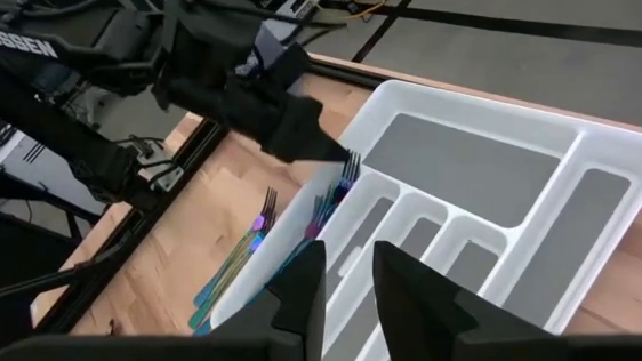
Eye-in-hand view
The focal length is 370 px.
Can you tell how much farther the camera is from the point at (89, 111) than from the point at (531, 78) in m?
2.17 m
Can you tell how much farther the camera is from the point at (556, 80) than from the point at (428, 165) in m?
0.90 m
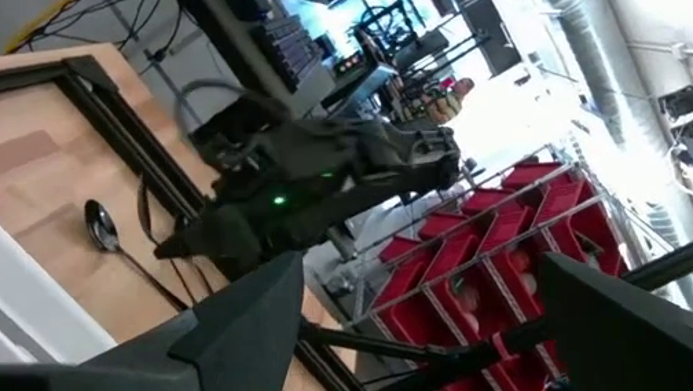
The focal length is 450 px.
Can you tell how much farther the camera is from the point at (545, 75) than from the point at (17, 270) in m?
4.25 m
